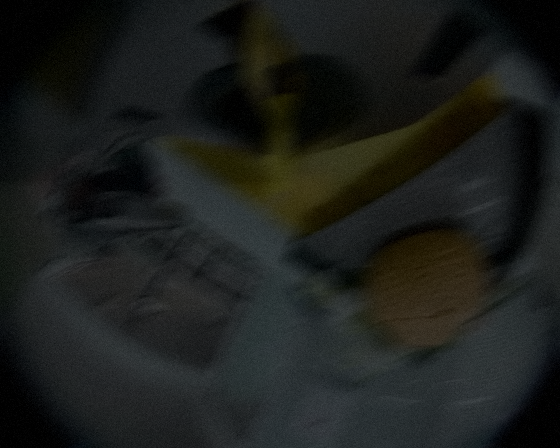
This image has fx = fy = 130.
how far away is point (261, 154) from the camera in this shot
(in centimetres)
Roughly 10.2 cm.
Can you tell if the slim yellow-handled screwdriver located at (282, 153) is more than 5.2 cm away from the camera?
Yes.
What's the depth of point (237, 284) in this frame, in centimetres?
Roughly 202.1 cm.
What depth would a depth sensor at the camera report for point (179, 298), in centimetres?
Roughly 277.7 cm.
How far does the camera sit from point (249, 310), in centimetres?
Roughly 159.4 cm.
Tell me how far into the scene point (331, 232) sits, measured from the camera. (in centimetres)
Roughly 10.3 cm.
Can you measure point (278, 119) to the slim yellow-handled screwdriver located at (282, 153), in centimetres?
Roughly 2.9 cm.
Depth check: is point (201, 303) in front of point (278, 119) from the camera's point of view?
No.
